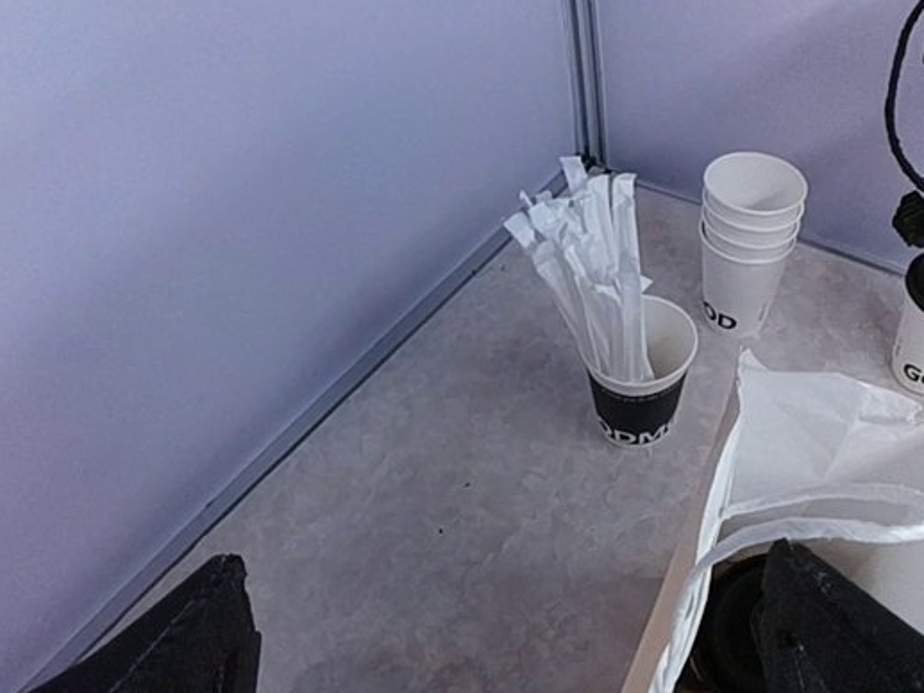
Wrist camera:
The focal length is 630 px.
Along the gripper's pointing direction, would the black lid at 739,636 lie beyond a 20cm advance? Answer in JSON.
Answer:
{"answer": false}
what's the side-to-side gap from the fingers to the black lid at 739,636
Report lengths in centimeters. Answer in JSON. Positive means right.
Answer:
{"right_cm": 12.2}
